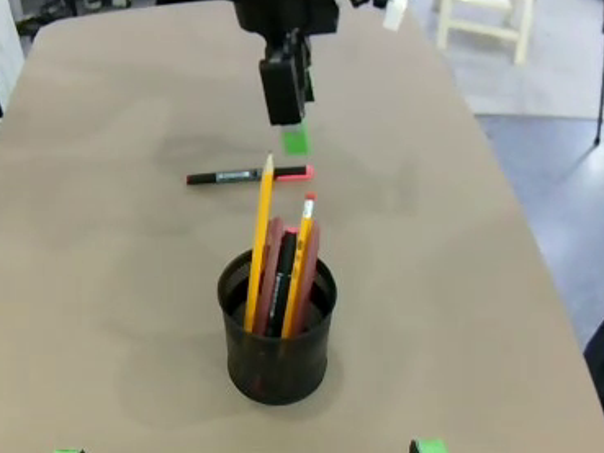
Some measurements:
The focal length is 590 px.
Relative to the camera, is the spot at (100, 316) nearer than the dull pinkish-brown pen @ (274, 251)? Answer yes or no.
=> No.
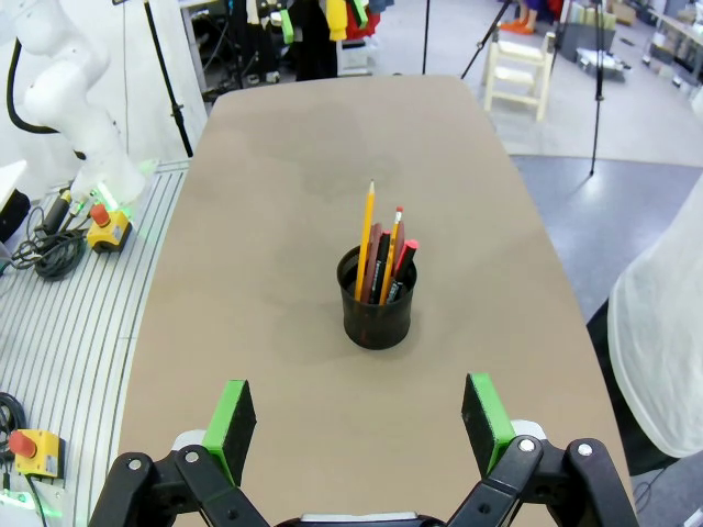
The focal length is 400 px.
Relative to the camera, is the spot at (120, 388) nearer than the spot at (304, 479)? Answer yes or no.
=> No.
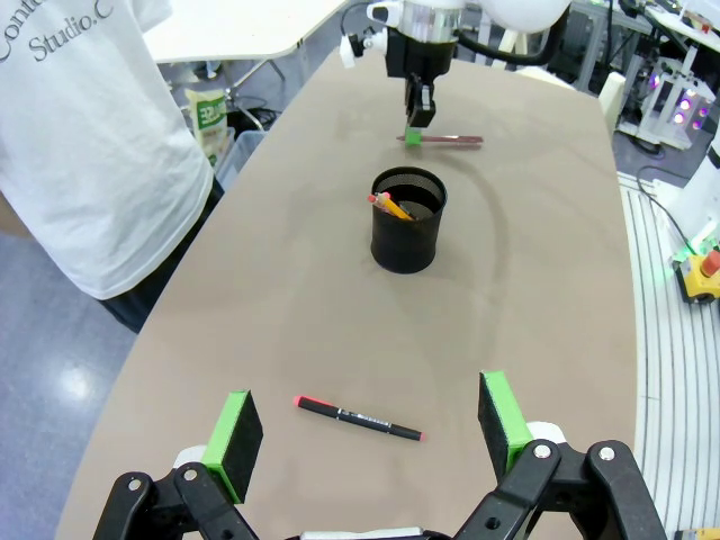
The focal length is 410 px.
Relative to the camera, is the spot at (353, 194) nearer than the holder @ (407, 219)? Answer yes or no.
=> No.
